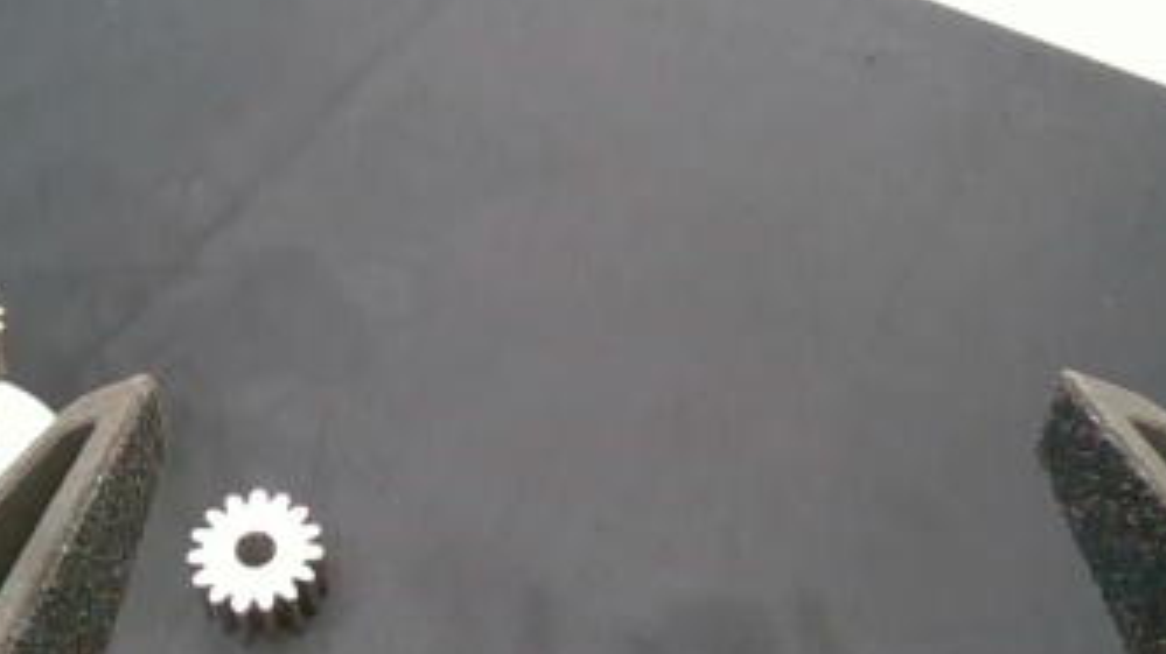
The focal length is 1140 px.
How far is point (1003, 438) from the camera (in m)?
0.512
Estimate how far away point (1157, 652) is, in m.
0.103
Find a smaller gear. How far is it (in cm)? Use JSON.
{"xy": [260, 561], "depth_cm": 44.6}
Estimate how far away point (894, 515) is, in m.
0.488
